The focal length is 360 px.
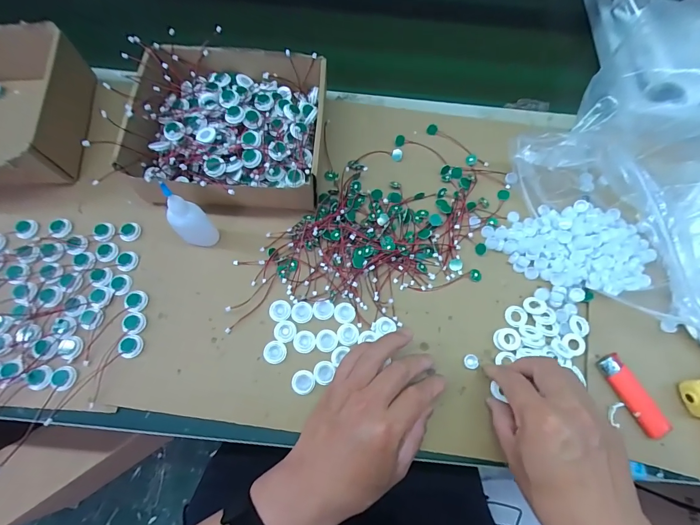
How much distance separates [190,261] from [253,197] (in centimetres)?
10.2

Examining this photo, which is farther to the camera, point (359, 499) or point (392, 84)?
point (392, 84)

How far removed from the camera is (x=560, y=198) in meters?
0.438

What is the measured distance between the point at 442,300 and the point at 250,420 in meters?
0.235

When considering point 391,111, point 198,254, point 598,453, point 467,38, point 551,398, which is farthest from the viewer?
point 467,38

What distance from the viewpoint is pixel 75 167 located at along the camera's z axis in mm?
435

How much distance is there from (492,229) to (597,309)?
5.56 inches

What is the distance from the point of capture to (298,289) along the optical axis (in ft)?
1.298

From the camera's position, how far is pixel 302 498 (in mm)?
288

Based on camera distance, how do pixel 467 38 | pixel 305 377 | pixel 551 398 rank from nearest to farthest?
1. pixel 551 398
2. pixel 305 377
3. pixel 467 38

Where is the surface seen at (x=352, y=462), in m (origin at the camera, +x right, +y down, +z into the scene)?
(0.002, 0.160, 0.288)

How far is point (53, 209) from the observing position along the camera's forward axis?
1.377 ft

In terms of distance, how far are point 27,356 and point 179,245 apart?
0.575ft

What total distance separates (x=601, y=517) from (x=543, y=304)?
0.196 meters

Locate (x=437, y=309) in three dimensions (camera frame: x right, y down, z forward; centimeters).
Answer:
(9.7, 5.2, 39.8)

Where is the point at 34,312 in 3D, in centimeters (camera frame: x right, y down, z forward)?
(-32.7, 5.2, 37.2)

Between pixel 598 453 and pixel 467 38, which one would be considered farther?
pixel 467 38

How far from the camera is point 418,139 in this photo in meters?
0.473

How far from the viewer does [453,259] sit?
16.28 inches

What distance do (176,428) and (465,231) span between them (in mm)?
368

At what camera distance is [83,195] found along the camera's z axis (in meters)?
0.425

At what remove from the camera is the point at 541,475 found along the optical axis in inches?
10.54

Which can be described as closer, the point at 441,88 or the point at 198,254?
the point at 198,254
